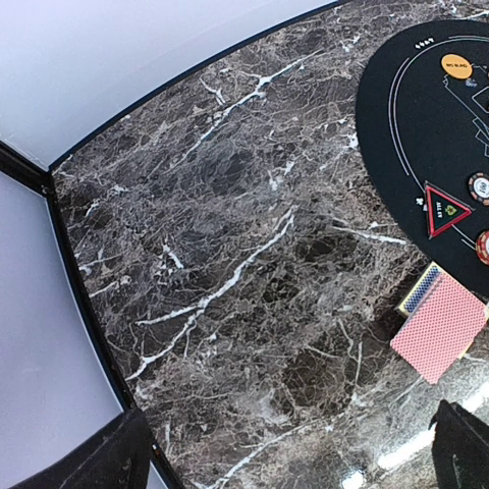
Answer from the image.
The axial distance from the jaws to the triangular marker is 30.3 cm.
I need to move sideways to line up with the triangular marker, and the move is 18.9 cm right.
